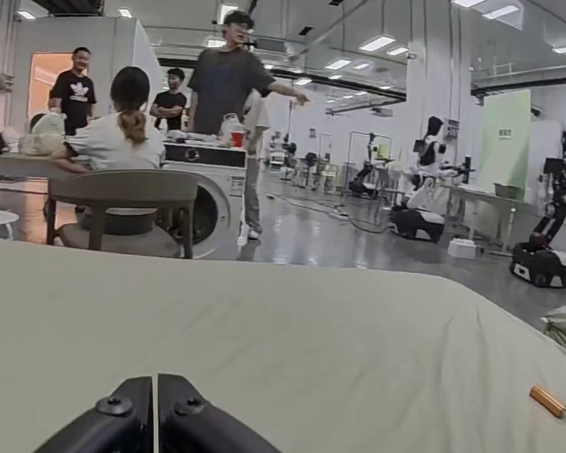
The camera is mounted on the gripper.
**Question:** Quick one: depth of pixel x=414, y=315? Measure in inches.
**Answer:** I'd say 31.3 in.

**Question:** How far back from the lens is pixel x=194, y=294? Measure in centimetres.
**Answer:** Around 72.6 cm.

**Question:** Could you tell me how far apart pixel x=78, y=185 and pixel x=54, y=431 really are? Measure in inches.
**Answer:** Roughly 42.0 in in a straight line.

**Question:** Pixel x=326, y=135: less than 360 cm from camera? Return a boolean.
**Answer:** false

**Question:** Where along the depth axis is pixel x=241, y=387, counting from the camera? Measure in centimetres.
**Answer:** The depth is 45.6 cm.

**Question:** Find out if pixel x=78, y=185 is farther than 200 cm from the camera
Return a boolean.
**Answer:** false

